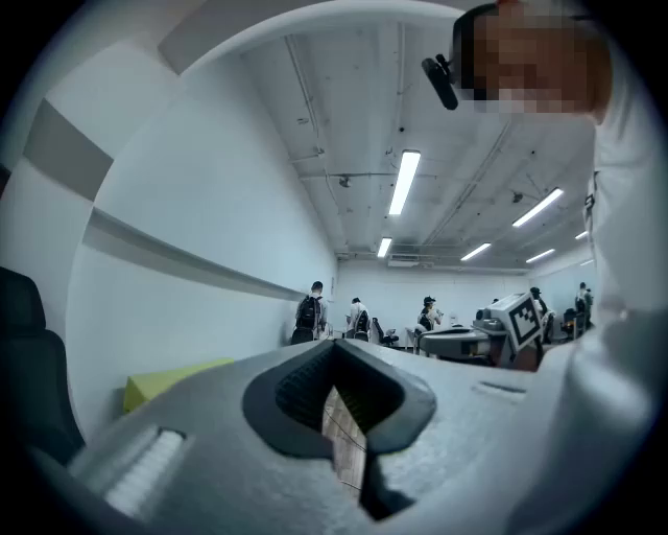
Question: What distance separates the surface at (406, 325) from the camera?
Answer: 441.1 cm

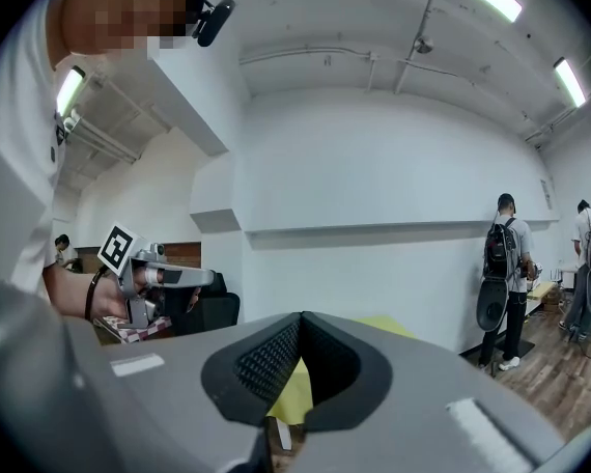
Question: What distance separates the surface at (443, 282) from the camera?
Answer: 102.4 cm

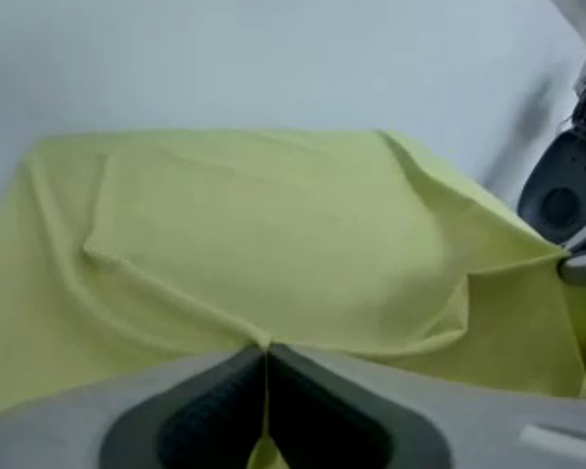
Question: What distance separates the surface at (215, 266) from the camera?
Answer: 25.6 cm

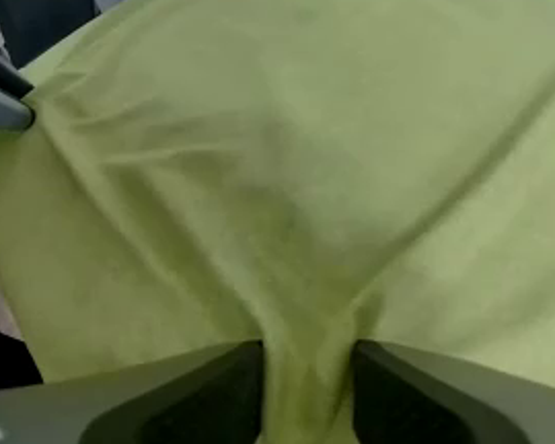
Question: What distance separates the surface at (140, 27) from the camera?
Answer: 34.1 cm

